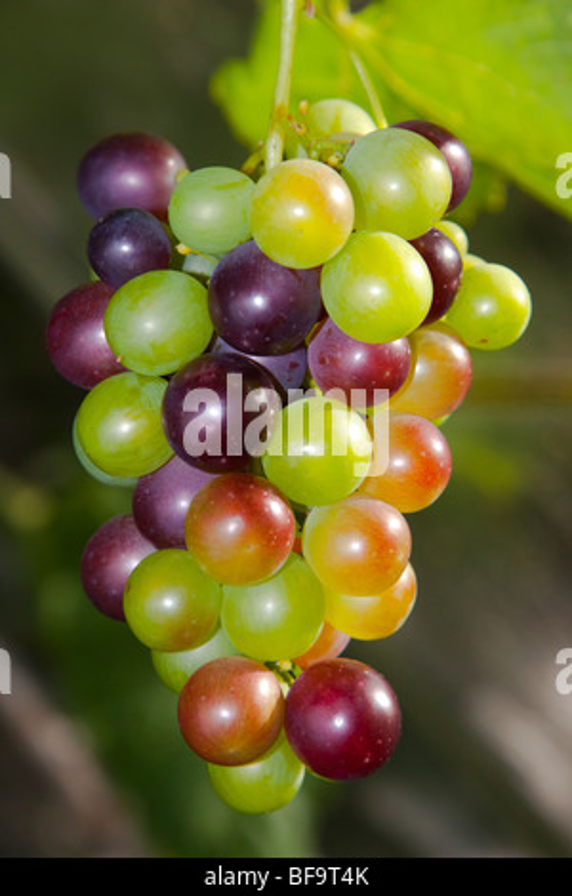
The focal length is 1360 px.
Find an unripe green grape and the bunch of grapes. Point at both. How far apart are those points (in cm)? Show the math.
Unripe green grape: pixel (378, 288), depth ≈ 19.0 cm
Bunch of grapes: pixel (277, 422), depth ≈ 19.9 cm
Gap in the image plane ≈ 2.3 cm
Depth gap = 19.9 − 19.0 = 0.9 cm
Straight-line distance = √(gap in the image plane² + depth gap²) = √(2.3² + 0.9²) = 2.5 cm
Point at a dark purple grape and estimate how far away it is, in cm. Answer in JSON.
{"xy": [342, 719], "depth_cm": 20.0}
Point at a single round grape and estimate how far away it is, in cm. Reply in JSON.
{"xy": [220, 412], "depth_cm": 19.2}
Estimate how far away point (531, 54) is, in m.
0.24
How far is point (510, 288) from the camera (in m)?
0.22
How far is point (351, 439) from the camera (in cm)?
19.5
